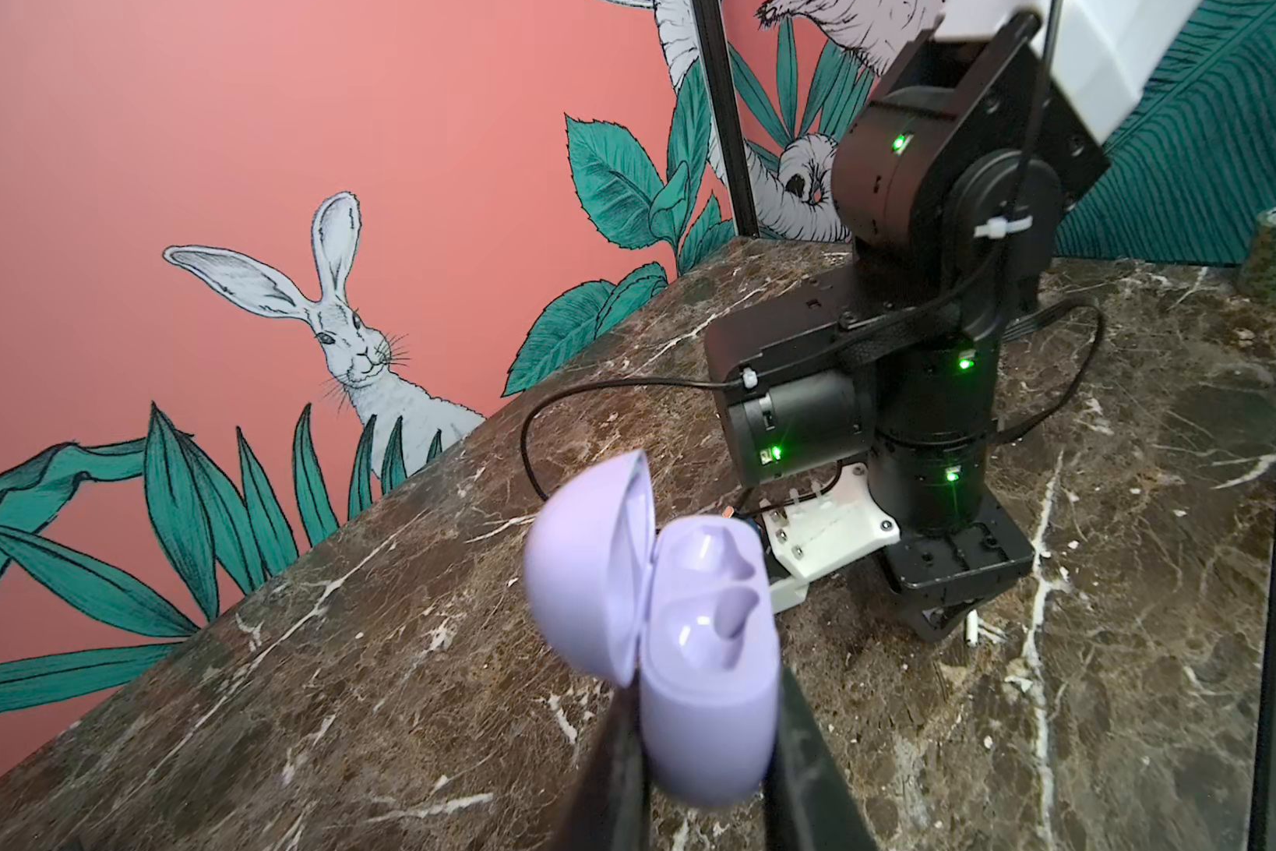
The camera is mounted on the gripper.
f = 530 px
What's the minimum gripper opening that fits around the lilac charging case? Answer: Approximately 1.1 inches.
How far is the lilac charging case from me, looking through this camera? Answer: Approximately 2.9 inches.
